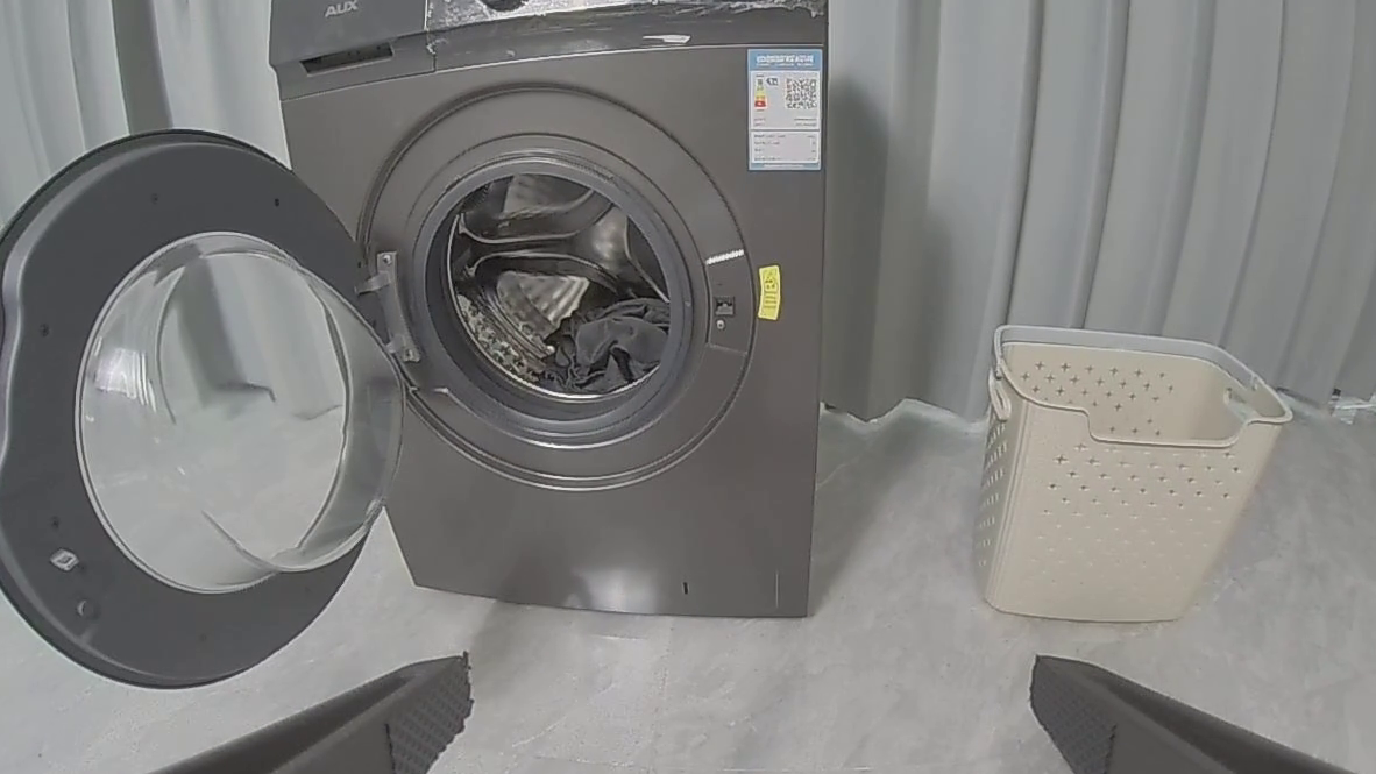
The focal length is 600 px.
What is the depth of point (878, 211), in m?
1.131
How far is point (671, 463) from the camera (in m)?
0.703
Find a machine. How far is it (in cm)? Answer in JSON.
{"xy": [561, 134], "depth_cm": 56.0}
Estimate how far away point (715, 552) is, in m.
0.755
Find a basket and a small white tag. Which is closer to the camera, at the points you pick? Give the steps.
Basket: pixel (1127, 451), depth ≈ 65.2 cm
Small white tag: pixel (786, 78), depth ≈ 52.1 cm
Comparison: 52.1 < 65.2
Closer to the camera: small white tag
